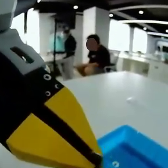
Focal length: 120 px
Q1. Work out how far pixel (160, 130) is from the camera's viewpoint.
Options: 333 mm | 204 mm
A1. 333 mm

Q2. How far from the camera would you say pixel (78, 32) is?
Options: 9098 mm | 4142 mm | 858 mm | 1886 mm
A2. 4142 mm

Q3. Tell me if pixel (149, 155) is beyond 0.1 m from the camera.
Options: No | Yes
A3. Yes

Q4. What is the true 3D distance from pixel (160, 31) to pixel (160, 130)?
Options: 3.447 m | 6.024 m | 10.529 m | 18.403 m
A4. 6.024 m

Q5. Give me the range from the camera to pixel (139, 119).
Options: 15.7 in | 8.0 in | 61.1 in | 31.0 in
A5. 15.7 in

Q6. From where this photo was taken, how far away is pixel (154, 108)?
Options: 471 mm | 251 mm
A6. 471 mm

